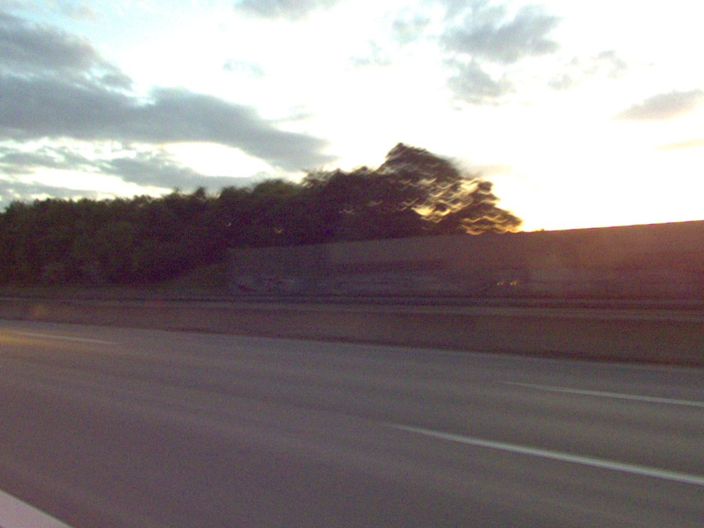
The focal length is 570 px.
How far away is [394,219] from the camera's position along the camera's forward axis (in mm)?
51976

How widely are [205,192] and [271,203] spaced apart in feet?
40.3

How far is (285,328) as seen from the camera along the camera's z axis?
1750 centimetres

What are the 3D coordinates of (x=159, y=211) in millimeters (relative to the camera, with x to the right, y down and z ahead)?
(-22813, -6100, 66075)

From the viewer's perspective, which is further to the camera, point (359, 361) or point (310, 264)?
point (310, 264)

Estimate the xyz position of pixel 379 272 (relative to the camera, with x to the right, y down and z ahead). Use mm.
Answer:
(1916, 599, 41749)

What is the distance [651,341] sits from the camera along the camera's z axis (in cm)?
1216

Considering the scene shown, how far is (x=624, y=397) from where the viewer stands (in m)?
8.30

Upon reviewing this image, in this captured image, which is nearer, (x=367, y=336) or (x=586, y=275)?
(x=367, y=336)

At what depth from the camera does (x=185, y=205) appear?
71538 millimetres

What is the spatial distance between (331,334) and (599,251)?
74.2 feet

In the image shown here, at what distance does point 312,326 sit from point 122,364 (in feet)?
21.4

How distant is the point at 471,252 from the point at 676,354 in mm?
26257

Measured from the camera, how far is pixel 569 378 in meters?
9.99

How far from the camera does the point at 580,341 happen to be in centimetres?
1286

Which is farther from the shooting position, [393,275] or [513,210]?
[513,210]

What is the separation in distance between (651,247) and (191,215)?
51.2m

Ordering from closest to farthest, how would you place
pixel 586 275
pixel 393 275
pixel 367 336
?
1. pixel 367 336
2. pixel 586 275
3. pixel 393 275

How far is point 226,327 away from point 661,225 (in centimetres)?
2446

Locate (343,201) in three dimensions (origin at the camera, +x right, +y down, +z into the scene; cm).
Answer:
(-92, -570, 5464)

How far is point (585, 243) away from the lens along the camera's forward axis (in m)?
34.2

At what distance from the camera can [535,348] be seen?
13213mm

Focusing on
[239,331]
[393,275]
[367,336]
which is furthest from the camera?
[393,275]
